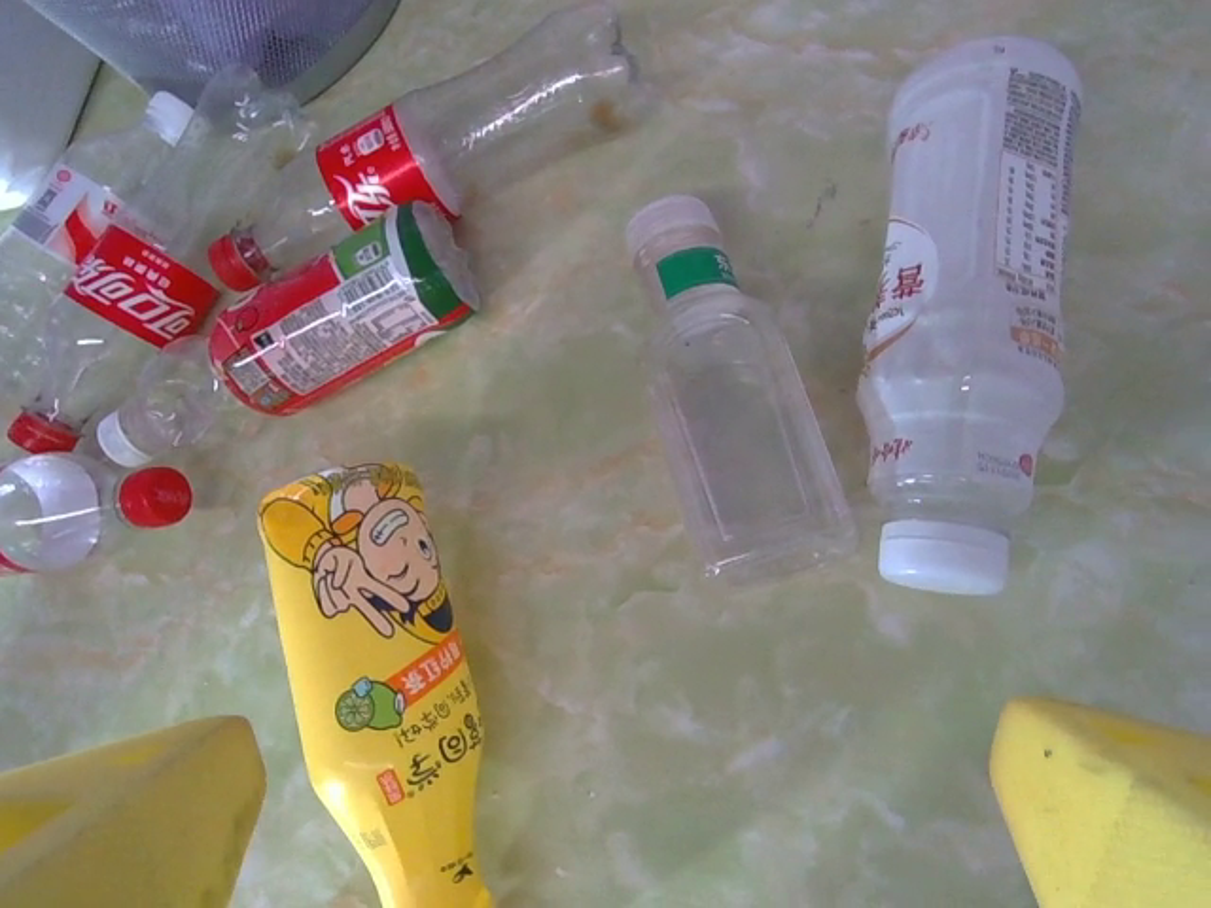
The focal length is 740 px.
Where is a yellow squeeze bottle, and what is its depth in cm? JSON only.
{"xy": [375, 663], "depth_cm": 26.7}
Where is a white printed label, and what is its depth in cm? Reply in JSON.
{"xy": [69, 212], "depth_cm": 41.2}
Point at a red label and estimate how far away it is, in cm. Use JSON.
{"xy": [127, 282], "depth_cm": 38.6}
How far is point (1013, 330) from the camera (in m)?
0.24
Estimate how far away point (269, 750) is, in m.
0.34
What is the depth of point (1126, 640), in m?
0.26
